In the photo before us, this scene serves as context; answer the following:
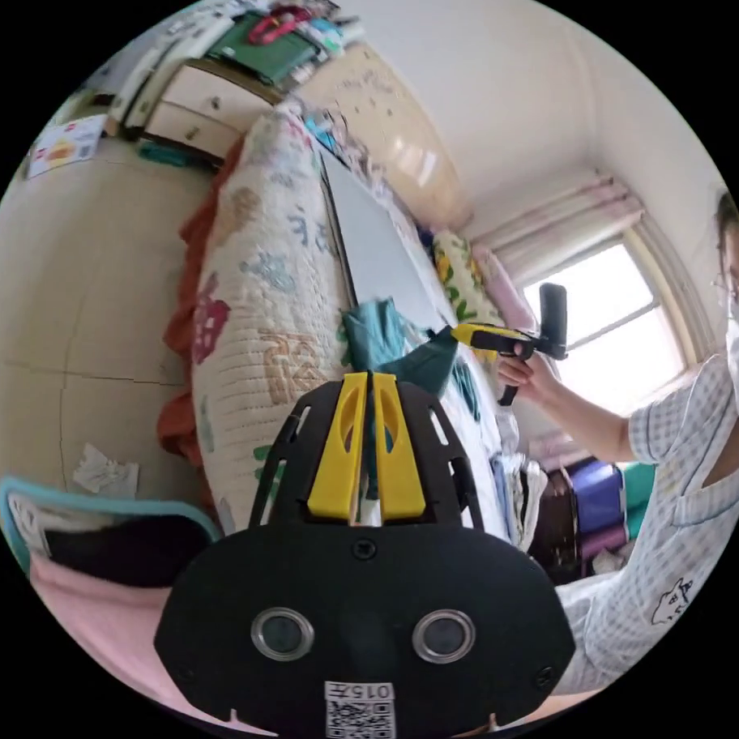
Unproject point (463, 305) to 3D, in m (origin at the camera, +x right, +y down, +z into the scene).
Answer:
(0.824, -0.568, 1.874)

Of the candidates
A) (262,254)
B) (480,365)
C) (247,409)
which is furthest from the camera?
(480,365)

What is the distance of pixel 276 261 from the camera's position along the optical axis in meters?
0.360

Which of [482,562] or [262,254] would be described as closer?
[482,562]

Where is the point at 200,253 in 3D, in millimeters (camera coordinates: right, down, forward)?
(-490, -337, 505)

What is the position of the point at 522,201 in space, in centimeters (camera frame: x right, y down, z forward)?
(212.1, -234.0, 222.5)

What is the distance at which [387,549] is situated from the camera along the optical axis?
4.6 cm

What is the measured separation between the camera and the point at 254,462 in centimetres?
21.9

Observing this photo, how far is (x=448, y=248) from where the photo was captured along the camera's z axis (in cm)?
199.4

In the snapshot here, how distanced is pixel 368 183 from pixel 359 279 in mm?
1395

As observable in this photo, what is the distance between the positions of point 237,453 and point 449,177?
3186 millimetres

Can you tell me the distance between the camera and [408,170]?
1.862m

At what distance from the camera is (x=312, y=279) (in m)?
0.407

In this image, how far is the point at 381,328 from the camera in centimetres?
47.6

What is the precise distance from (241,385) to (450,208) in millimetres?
3281

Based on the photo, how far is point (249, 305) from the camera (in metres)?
0.297

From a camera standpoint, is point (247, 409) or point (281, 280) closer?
point (247, 409)

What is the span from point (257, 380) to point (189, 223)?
858mm

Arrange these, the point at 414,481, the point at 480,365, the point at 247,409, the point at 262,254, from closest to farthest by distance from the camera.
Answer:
the point at 414,481, the point at 247,409, the point at 262,254, the point at 480,365

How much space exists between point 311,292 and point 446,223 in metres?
3.123

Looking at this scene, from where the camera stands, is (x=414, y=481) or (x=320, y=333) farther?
(x=320, y=333)

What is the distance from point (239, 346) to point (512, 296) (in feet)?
7.699

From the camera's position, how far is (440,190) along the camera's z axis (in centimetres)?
218.7
